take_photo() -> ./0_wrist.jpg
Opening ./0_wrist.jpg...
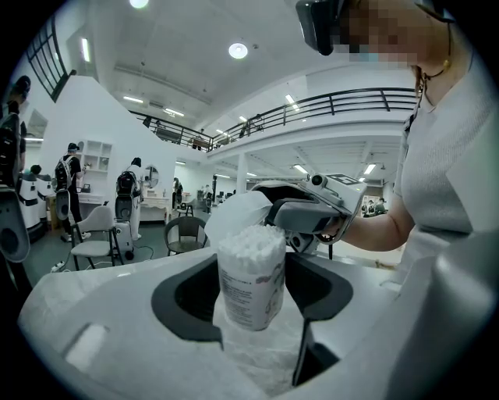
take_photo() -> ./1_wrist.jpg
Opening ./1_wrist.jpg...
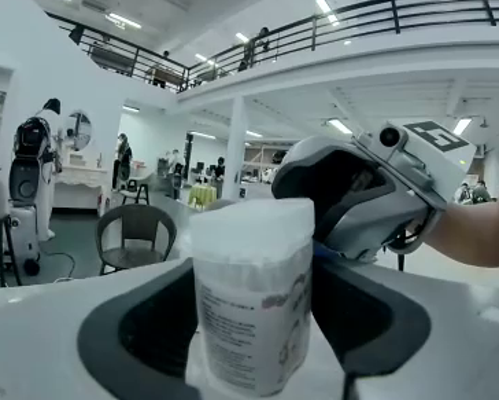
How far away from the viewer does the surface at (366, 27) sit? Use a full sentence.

The estimated depth of the surface at (366, 27) from the camera is 2.09 m.

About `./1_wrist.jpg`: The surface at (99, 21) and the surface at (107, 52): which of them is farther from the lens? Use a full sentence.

Out of the surface at (99, 21) and the surface at (107, 52), the one further from the camera is the surface at (99, 21).

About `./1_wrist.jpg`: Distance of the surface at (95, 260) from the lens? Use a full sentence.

Judging by eye, the surface at (95, 260) is 1.83 m from the camera.

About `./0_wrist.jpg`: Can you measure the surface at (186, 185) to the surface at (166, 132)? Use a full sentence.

A straight line from the surface at (186, 185) to the surface at (166, 132) would be 2.54 m long.

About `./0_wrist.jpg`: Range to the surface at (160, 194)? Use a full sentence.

From where the picture was taken, the surface at (160, 194) is about 2.62 m away.

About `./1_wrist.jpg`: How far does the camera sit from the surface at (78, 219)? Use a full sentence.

The estimated depth of the surface at (78, 219) from the camera is 2.58 m.

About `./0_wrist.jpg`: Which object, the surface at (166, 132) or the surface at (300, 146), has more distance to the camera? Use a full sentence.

Comparing the surface at (300, 146) and the surface at (166, 132), the more distant object is the surface at (166, 132).

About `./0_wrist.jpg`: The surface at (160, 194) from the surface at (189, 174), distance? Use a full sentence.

Measured point to point, the surface at (160, 194) and the surface at (189, 174) are 3.04 m apart.

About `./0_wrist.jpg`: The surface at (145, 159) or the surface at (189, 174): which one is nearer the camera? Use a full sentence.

Of the surface at (145, 159) and the surface at (189, 174), nearest the camera position is the surface at (145, 159).

